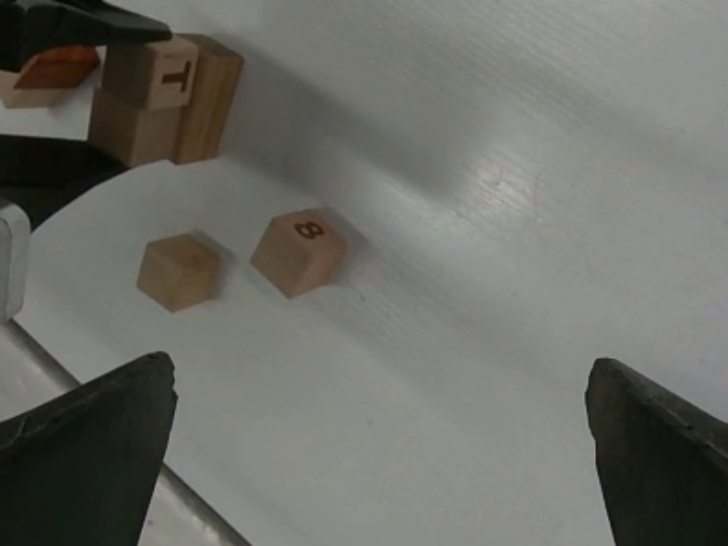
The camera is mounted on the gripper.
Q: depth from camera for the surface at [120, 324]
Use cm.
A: 47.7 cm.
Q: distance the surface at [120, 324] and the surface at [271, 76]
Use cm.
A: 20.3 cm.
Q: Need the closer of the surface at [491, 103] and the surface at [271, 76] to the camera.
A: The surface at [491, 103].
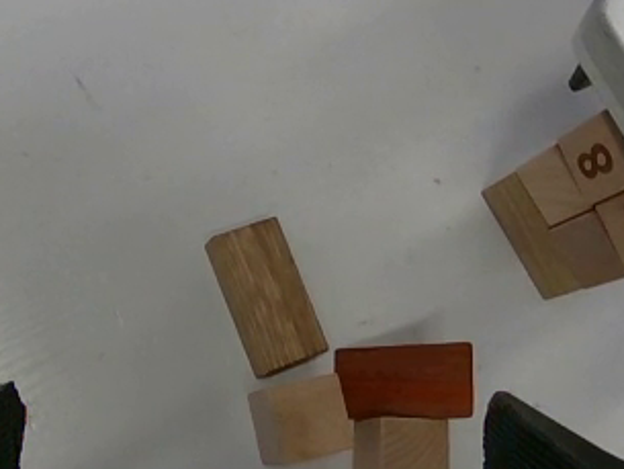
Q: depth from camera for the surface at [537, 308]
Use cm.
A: 37.8 cm.
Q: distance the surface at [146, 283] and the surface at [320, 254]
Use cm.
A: 7.7 cm.
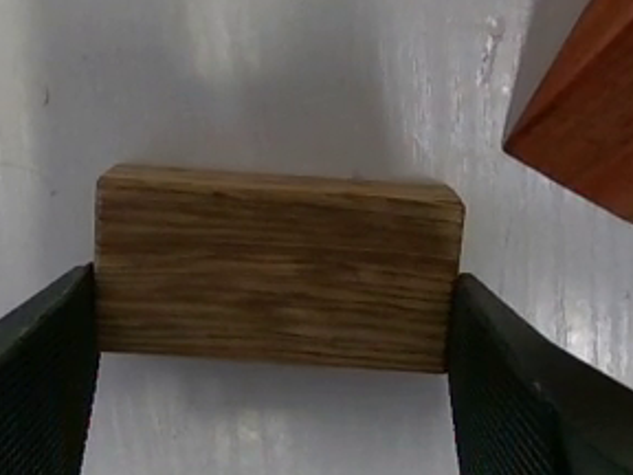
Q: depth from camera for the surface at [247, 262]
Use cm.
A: 13.9 cm.
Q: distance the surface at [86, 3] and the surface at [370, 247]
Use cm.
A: 6.3 cm.
